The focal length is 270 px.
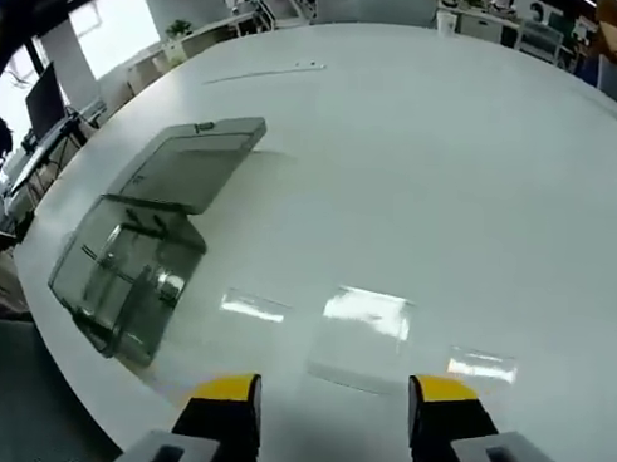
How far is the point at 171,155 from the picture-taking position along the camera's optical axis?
10.69 inches

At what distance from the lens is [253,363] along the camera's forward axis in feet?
0.48

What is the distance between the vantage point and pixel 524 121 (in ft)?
0.84

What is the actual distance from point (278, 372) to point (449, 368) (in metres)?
0.10

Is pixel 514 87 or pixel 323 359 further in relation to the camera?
pixel 514 87

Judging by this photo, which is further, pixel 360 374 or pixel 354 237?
pixel 354 237

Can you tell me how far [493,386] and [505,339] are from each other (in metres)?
0.03

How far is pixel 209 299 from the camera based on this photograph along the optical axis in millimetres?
179

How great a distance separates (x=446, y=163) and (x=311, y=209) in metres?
0.13

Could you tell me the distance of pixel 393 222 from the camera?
7.43 inches

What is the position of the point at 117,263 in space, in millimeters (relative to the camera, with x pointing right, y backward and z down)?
(-201, -223, 27)

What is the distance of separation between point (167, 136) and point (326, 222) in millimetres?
243

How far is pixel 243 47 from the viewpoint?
2.425 ft

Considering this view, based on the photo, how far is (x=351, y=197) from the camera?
0.693 feet

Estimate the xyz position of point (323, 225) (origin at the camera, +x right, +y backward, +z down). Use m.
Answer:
(0.011, -0.199, -0.004)

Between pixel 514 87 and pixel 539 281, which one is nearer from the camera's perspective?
pixel 539 281

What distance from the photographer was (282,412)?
12.5cm

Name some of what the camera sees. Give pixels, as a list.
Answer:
- faint clear flat sheet (362, 337)
